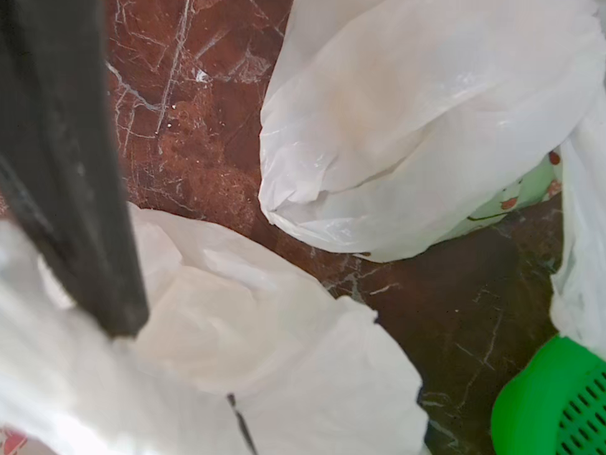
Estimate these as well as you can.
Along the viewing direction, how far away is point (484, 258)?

322 millimetres

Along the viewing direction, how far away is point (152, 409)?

61 millimetres

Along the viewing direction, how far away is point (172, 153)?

309 millimetres

